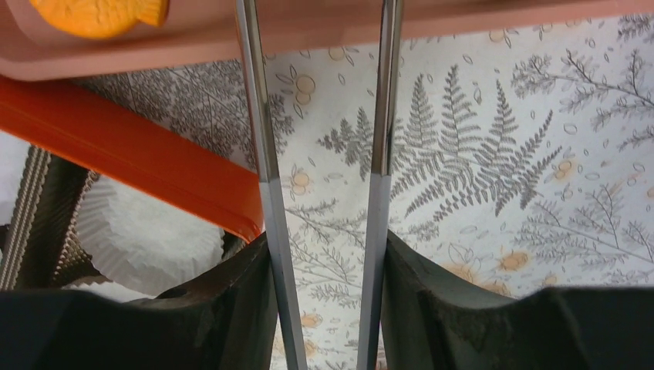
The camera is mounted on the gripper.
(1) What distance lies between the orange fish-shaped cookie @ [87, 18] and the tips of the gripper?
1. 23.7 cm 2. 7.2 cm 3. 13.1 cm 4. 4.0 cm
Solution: 3
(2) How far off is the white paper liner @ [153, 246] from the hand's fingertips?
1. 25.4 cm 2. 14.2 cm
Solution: 2
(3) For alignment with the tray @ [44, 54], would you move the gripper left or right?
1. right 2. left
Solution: 2
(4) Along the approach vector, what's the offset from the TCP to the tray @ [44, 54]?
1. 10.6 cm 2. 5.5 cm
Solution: 2
